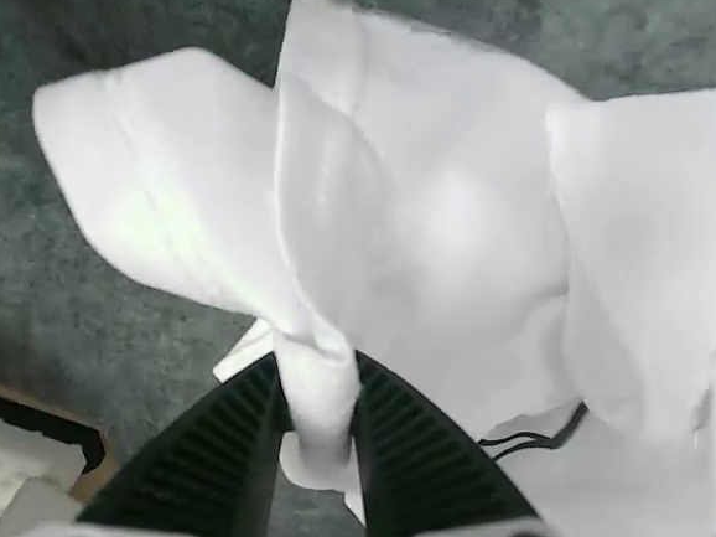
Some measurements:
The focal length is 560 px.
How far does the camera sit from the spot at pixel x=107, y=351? around 21.7 cm
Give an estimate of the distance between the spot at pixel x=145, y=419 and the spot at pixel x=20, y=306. around 6.4 cm
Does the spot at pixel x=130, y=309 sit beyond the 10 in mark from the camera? no
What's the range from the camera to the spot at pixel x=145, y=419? around 22.9 cm
